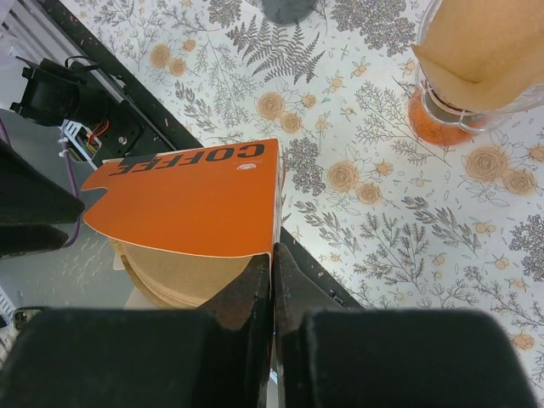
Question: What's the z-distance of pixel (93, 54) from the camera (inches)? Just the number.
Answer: 23.3

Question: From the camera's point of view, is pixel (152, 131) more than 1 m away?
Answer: no

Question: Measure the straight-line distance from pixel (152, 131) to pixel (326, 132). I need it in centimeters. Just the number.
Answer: 28.8

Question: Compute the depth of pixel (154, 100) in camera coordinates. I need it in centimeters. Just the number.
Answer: 55.1

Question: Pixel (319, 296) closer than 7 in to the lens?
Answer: yes

